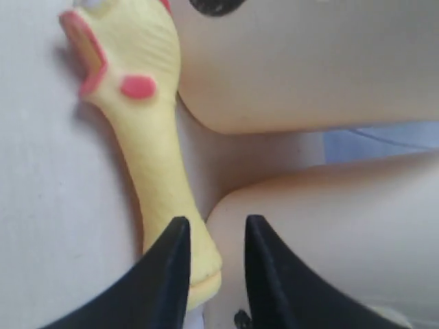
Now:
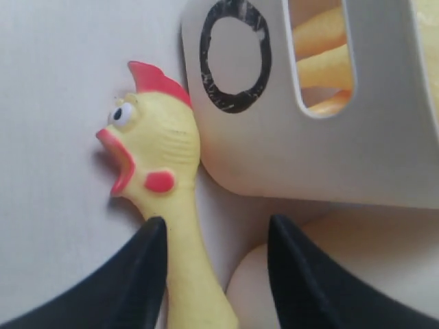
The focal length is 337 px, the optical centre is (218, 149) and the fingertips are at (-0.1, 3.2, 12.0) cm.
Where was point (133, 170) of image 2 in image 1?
[106, 68]
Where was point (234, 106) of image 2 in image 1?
[223, 8]
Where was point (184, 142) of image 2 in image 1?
[168, 44]
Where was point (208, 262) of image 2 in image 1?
[190, 190]
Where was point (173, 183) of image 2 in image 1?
[154, 90]
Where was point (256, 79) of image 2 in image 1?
out of view
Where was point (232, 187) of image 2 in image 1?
[212, 121]
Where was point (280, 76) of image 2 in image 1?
out of view
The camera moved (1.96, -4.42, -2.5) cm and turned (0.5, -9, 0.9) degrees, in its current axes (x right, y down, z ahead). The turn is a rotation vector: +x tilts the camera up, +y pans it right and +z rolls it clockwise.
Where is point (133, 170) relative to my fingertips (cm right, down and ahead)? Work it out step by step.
Same point in image 1: (106, 68)
Lens distortion: small
With the camera's turn undone = (106, 68) rotated by (-0.5, 9, -0.9) degrees = (161, 75)
Shift in y = 75 − 170 = -95 px
Pixels from centre = 75 − 149 = -74 px
Depth = (focal length × move down − pixels from centre × move ahead) / shift = (337 × (-4.42) − (-74) × (-2.5)) / (-95) = (-1489.54 − 185) / (-95) = -1674.54 / (-95) = 17.6 cm
Right of the camera = (x − centre x) × depth / focal length = (133 − 218) × 17.6 / 337 = -4.4 cm
Down from the camera = (y − centre y) × depth / focal length = (170 − 149) × 17.6 / 337 = 1.1 cm
Offset = (right, down, depth) − fingertips = (-4.4, 1.1, 17.6) − (-0.1, 3.2, 12.0) = (-4.3, -2.1, 5.6) cm
If I closed now, would that point be between the fingertips? no
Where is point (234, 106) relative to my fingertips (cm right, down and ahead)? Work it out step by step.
Same point in image 1: (223, 8)
Lens distortion: small
With the camera's turn undone = (223, 8) rotated by (-0.5, 9, -0.9) degrees = (274, 9)
Shift in y = 9 − 106 = -97 px
Pixels from centre = 9 − 149 = -140 px
Depth = (focal length × move down − pixels from centre × move ahead) / shift = (337 × (-4.42) − (-140) × (-2.5)) / (-97) = (-1489.54 − 350) / (-97) = -1839.54 / (-97) = 19.0 cm
Right of the camera = (x − centre x) × depth / focal length = (234 − 218) × 19.0 / 337 = 0.9 cm
Down from the camera = (y − centre y) × depth / focal length = (106 − 149) × 19.0 / 337 = -2.4 cm
Offset = (right, down, depth) − fingertips = (0.9, -2.4, 19.0) − (-0.1, 3.2, 12.0) = (1.0, -5.6, 7.0) cm
If I closed now, would that point be between the fingertips? no
